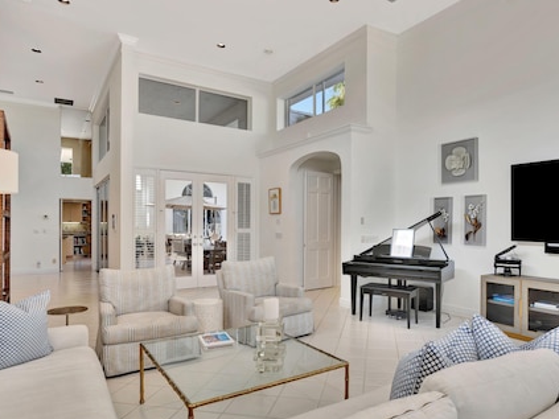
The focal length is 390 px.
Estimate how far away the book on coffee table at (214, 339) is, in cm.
270.0
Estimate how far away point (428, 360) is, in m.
1.323
